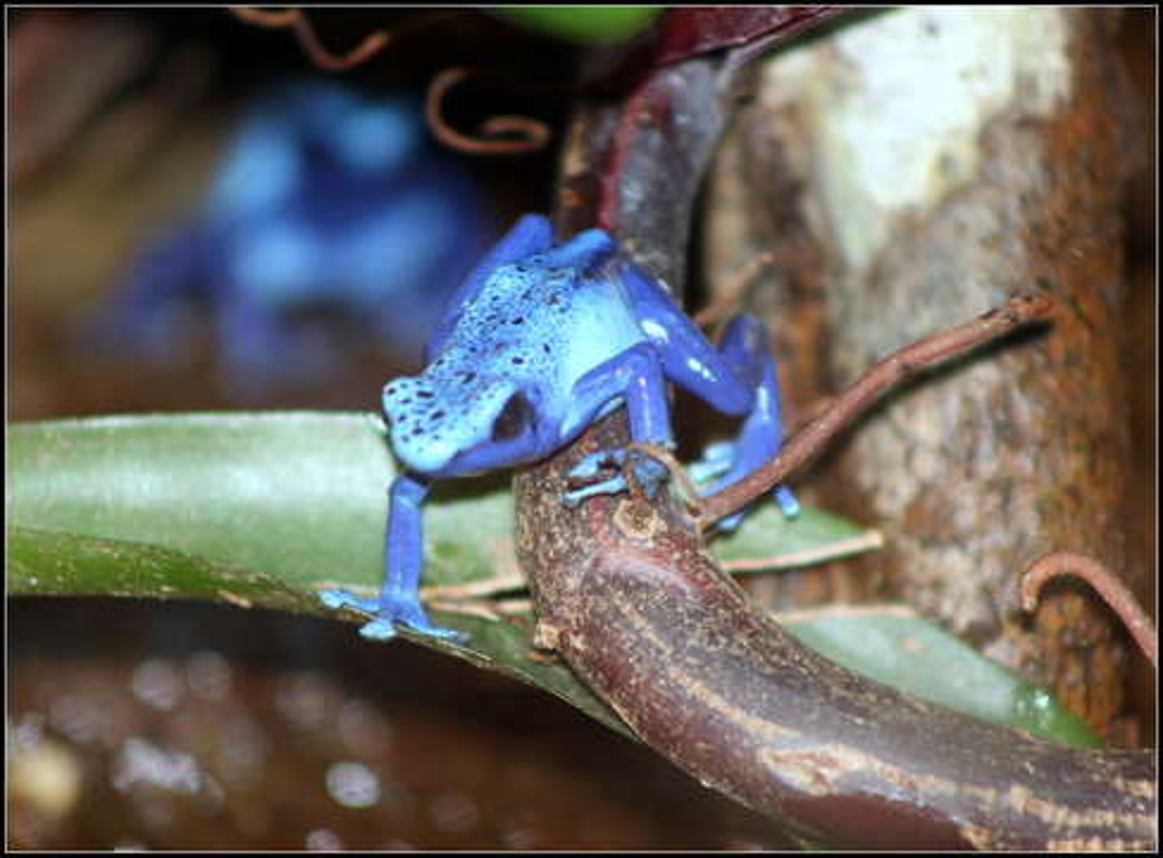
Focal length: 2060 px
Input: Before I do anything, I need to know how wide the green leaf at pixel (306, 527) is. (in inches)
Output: roughly 0.9in
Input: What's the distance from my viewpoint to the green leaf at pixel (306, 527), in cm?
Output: That's 23.4cm.
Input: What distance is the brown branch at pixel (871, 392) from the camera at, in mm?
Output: Estimated at 213mm.
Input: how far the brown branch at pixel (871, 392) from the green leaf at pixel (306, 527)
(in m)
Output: About 0.066m, straight-line.
